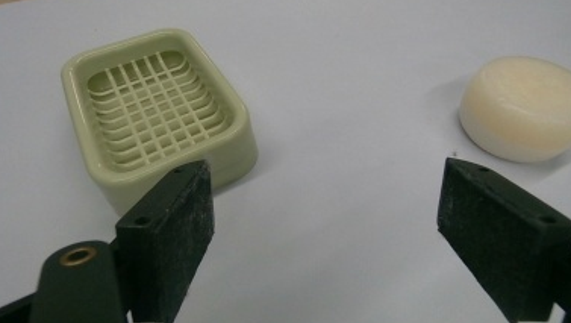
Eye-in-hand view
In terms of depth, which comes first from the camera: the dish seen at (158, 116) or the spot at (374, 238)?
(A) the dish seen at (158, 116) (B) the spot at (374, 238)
(B)
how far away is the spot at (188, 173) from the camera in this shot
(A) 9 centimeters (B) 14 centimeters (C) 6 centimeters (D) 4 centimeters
(A)
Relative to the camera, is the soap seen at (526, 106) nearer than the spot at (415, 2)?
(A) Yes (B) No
(A)
